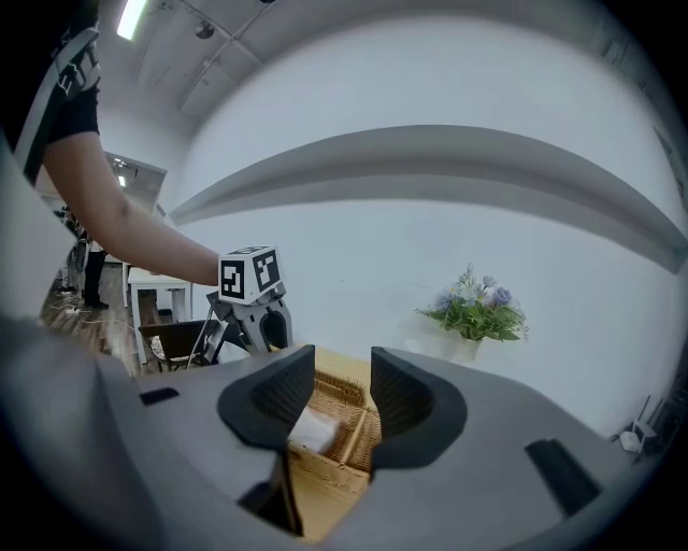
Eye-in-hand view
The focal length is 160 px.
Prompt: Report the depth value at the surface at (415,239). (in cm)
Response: 48.7 cm

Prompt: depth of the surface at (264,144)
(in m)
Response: 0.584 m

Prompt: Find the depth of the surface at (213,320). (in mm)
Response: 937 mm

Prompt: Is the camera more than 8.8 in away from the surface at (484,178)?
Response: yes

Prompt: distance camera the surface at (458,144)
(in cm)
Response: 34.9 cm

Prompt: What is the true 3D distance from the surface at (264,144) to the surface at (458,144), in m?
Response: 0.768 m

